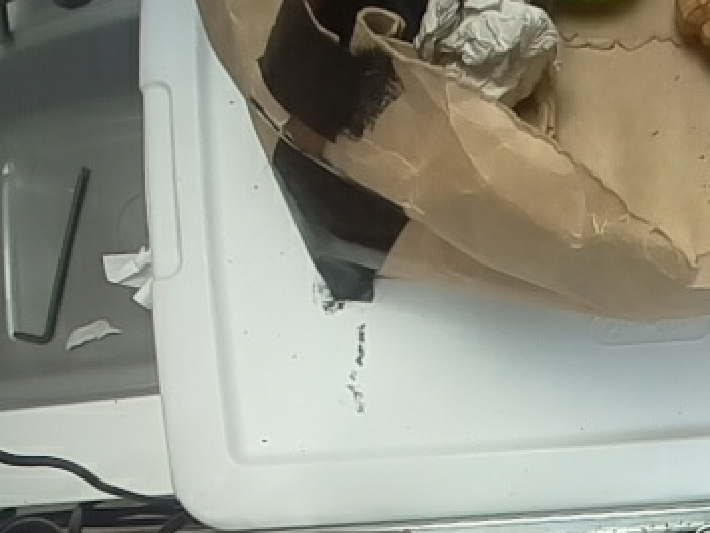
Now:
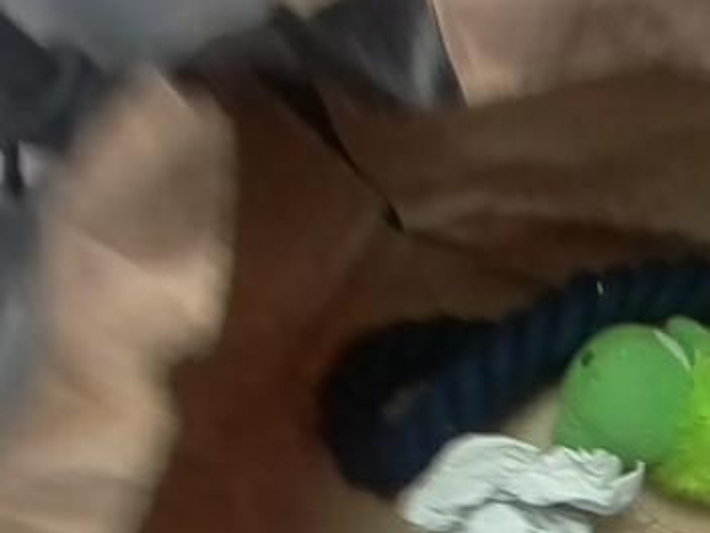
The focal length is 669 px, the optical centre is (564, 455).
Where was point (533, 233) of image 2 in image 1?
out of view
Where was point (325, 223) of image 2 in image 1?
out of view
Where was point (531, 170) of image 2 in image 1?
out of view
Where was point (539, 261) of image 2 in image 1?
out of view
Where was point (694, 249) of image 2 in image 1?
out of view
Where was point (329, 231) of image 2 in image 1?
out of view
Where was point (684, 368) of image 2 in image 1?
out of view
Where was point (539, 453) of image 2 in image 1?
out of view
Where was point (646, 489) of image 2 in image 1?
[564, 16]
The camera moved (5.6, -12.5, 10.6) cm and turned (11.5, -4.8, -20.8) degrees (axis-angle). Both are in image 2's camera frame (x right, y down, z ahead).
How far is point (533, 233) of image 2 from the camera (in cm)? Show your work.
In image 1: out of view, so can't triangulate
Depth ≈ 20.3 cm
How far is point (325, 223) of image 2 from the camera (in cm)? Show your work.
In image 1: out of view, so can't triangulate
Depth ≈ 17.7 cm
